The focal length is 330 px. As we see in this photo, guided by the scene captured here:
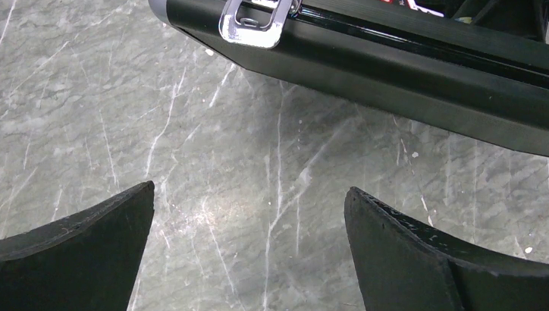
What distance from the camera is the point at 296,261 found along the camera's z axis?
33.2 centimetres

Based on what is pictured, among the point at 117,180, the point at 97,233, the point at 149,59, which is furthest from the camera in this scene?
the point at 149,59

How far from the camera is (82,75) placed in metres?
0.374

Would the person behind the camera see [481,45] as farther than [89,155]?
No

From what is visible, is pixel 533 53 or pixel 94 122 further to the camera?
pixel 94 122

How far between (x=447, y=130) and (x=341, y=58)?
260mm

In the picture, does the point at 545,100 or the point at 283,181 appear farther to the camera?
the point at 283,181

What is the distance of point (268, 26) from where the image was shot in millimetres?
131

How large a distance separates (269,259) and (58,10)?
39.4 cm

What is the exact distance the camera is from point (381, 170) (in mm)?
353

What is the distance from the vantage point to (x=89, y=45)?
0.382 meters

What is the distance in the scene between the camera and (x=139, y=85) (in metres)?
0.372

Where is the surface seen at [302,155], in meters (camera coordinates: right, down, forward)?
(0.030, 0.000, 0.356)

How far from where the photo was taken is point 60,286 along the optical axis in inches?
3.11

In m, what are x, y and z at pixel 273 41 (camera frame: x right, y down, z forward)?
(-0.001, -0.043, 0.122)

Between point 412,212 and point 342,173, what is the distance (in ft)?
0.266

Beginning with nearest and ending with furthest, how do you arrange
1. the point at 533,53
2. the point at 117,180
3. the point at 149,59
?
the point at 533,53, the point at 117,180, the point at 149,59

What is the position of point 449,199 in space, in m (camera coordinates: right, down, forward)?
(0.182, 0.046, 0.347)

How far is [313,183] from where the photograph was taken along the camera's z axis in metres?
0.349

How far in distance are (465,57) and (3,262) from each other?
162 mm

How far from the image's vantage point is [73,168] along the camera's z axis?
0.350 metres

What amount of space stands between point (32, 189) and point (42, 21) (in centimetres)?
20.9

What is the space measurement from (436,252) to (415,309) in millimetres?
17
